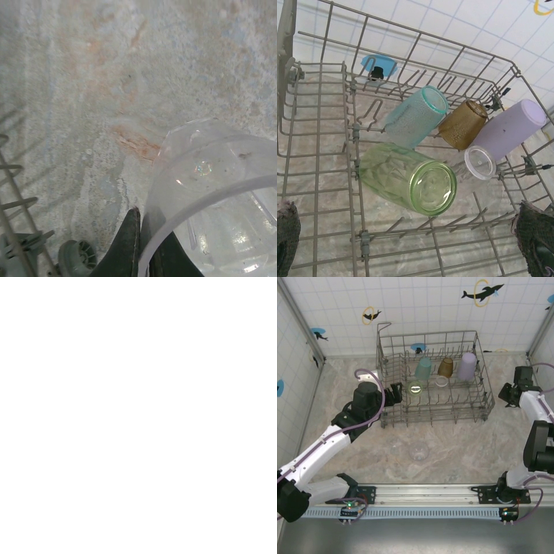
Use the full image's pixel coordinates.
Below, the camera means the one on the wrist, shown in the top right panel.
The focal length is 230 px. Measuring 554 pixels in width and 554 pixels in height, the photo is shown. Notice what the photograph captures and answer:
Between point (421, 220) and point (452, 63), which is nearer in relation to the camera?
point (421, 220)

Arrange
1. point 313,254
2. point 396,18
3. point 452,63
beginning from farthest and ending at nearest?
1. point 452,63
2. point 396,18
3. point 313,254

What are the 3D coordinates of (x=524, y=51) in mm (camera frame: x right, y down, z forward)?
(283, -226, 598)

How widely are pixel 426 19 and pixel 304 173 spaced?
1.290ft

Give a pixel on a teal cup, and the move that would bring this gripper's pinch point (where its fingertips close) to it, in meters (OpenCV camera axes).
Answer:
[415,117], offset (0.002, -0.066, 0.266)

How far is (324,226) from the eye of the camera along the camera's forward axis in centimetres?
31.4

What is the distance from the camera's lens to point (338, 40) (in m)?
0.49

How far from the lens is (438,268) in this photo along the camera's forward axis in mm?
348

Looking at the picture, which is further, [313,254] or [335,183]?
[335,183]

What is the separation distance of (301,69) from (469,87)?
417mm

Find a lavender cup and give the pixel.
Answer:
(507, 130)

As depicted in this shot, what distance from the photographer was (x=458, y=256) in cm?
37.7

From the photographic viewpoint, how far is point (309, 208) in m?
0.32

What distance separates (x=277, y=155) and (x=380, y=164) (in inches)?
6.88

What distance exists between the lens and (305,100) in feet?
1.41

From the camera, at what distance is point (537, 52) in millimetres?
607

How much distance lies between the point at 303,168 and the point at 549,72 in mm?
696

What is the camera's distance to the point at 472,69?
61.7 cm

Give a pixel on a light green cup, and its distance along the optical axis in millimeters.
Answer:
[409,180], 242 millimeters

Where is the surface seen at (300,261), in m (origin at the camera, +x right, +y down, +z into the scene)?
(-0.145, 0.156, 0.278)

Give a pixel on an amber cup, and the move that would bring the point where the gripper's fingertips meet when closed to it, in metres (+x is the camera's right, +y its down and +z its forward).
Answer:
(463, 124), offset (0.092, -0.058, 0.327)
